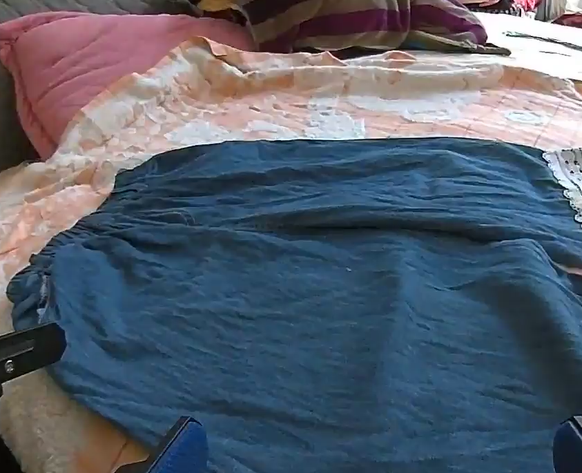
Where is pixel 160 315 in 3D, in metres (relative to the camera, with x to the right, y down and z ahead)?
(-0.086, 0.048, 0.265)

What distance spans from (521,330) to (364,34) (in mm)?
739

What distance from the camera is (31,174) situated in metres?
0.543

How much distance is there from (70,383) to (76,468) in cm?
5.0

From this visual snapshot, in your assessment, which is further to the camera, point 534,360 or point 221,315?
point 221,315

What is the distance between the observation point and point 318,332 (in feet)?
0.755

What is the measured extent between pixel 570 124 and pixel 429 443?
515 millimetres

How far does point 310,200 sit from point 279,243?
2.11 inches

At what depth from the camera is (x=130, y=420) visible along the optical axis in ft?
0.645

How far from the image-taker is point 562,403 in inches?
6.29

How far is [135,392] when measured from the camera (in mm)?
214

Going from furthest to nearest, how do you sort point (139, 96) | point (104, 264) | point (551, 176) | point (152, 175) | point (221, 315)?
point (139, 96), point (152, 175), point (551, 176), point (104, 264), point (221, 315)

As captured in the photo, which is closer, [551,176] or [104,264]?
[104,264]

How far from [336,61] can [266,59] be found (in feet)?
0.420

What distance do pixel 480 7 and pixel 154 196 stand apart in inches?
72.68

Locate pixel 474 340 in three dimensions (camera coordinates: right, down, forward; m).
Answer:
(0.097, 0.054, 0.205)

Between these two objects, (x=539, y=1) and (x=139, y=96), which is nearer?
(x=139, y=96)

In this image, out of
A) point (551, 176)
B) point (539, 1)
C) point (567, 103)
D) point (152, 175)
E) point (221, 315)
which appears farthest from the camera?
point (539, 1)

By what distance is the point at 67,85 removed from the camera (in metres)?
0.613

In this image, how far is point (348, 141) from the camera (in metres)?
0.452

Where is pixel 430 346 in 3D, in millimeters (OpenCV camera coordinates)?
(71, 56, 204)

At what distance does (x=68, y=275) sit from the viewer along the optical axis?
0.955 feet

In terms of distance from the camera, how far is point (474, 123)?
484 millimetres
